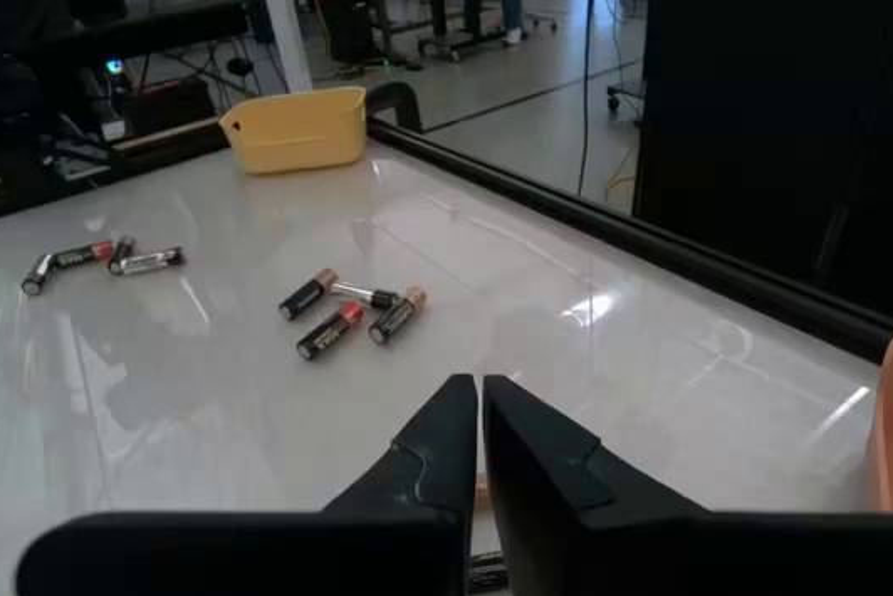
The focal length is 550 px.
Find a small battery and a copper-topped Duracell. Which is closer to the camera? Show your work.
Small battery: at (313, 345), depth ≈ 33.0 cm
Copper-topped Duracell: at (309, 292), depth ≈ 38.3 cm
Comparison: 33.0 < 38.3
Closer: small battery
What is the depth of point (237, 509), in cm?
25.2
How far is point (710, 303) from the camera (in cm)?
33.3
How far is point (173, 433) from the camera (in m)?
0.297
